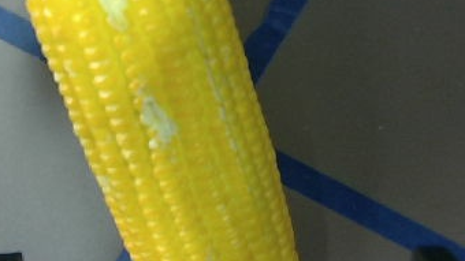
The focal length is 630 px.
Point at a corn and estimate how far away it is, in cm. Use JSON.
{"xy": [127, 6], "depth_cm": 14.9}
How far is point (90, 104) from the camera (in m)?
0.158
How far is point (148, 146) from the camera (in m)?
0.157
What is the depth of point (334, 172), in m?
0.209
